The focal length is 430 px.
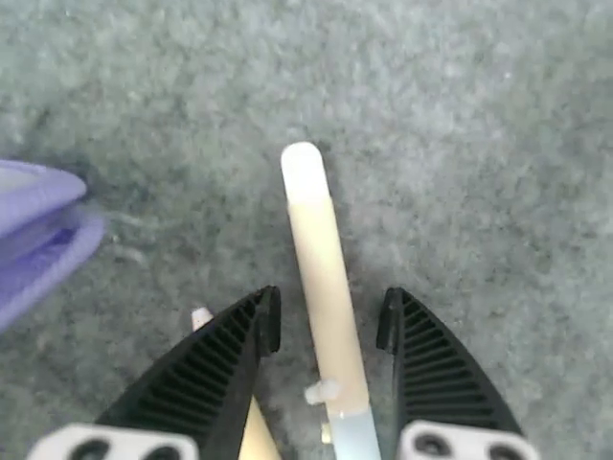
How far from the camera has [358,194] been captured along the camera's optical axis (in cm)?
12.6

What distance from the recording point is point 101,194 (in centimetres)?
12.5

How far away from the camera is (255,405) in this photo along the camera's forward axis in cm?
12.1

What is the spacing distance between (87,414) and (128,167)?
0.073 m

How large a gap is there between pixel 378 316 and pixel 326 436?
37 mm

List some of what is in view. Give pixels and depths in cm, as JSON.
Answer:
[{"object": "cream pen", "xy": [311, 220], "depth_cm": 11.7}]

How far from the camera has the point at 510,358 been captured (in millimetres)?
127

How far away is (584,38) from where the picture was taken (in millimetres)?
127

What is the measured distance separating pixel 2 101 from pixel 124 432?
0.107m

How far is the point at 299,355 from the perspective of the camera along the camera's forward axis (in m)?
0.126

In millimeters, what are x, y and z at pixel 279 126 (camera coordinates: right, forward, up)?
(-11, 126, 31)

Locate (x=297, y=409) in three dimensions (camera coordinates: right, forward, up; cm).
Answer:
(-0.5, 12.6, -5.2)

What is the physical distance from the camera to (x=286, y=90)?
12.6cm

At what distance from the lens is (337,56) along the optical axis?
0.126 m

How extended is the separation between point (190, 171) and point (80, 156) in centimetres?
3.2
